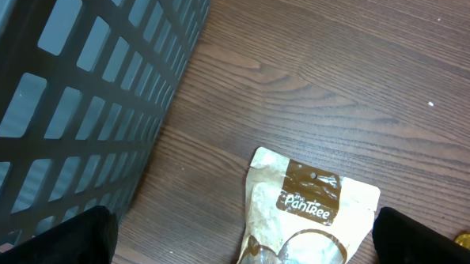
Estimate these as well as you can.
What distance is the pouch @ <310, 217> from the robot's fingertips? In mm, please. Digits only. 234
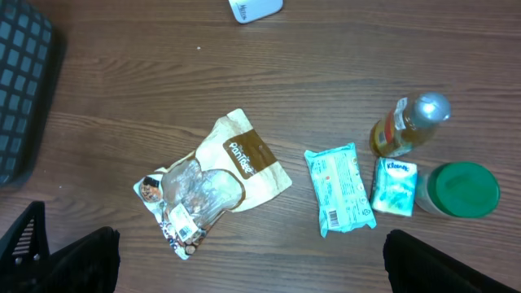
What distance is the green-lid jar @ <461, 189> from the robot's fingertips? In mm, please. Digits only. 314
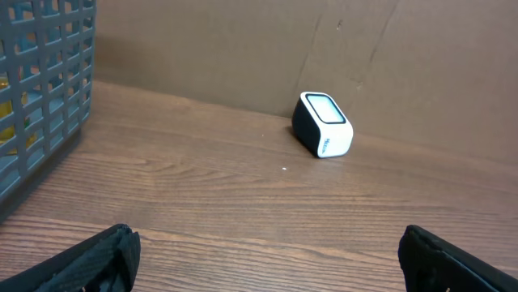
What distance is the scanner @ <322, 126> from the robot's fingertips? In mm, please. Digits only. 414
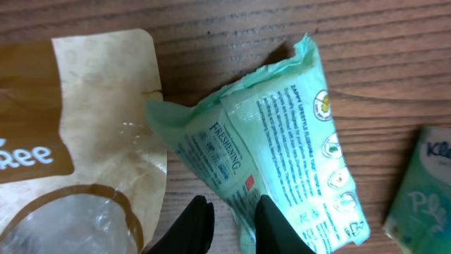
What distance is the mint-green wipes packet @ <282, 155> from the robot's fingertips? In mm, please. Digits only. 37
